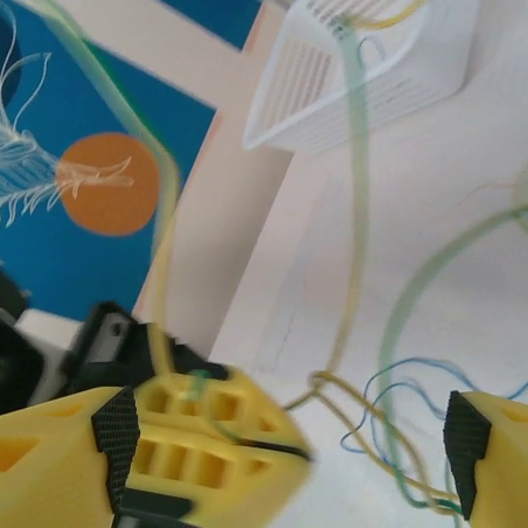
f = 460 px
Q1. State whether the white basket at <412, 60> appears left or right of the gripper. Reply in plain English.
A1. Compared with the jaws, the white basket at <412, 60> is off to the right.

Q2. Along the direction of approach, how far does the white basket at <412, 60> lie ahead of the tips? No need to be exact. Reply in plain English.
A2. The axial distance from the jaws to the white basket at <412, 60> is 14in.

